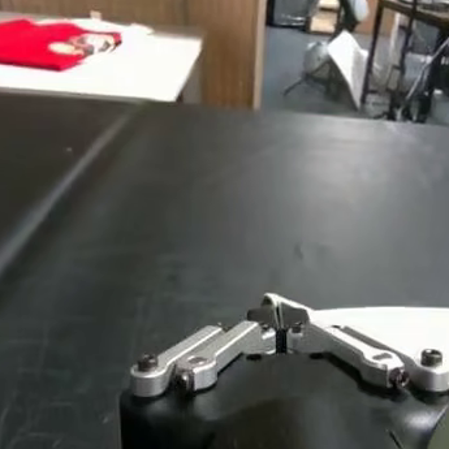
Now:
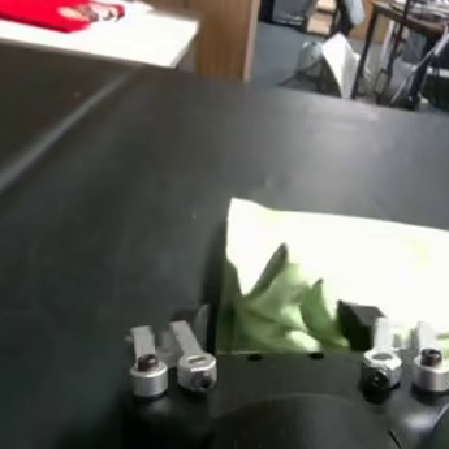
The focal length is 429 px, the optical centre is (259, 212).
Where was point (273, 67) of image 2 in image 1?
[280, 73]
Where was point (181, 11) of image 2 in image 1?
[182, 29]
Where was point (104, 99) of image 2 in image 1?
[101, 153]
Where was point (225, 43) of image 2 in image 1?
[231, 59]
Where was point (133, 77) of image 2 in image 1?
[133, 119]
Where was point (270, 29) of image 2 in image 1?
[272, 33]
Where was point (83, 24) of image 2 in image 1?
[77, 58]
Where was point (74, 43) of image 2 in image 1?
[67, 83]
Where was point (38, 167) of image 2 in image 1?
[19, 266]
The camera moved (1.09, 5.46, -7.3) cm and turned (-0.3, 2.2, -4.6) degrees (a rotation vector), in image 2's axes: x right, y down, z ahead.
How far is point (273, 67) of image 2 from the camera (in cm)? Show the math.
Same point in image 1: (280, 73)
Lens distortion: small
Without the rotation = (280, 73) rotated by (0.3, -2.2, 4.6) degrees = (275, 72)
Shift in y = 72 - 67 = 5 px, too small to triangulate
Estimated depth ~ 390.9 cm
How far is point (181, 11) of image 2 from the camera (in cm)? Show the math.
Same point in image 1: (182, 29)
Lens distortion: small
Without the rotation = (182, 29) rotated by (0.3, -2.2, 4.6) degrees = (180, 19)
Shift in y = 19 - 11 = 8 px, too small to triangulate
Estimated depth ~ 107.8 cm
